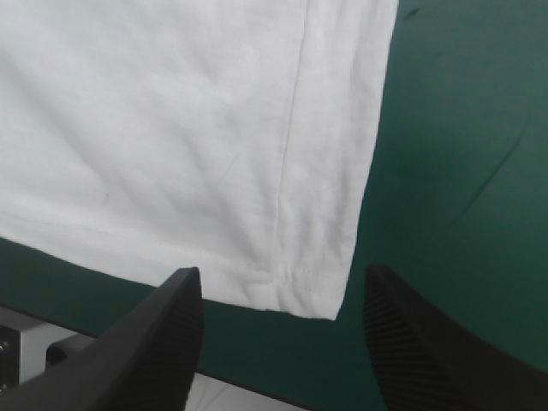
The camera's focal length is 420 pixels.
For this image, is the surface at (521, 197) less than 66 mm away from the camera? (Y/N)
N

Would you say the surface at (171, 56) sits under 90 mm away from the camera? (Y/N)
N

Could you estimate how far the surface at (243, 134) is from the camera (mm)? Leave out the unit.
175

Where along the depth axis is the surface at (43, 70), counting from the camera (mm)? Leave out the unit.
184

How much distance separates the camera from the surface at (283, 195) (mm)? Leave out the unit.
179

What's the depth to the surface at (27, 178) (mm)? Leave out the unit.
202

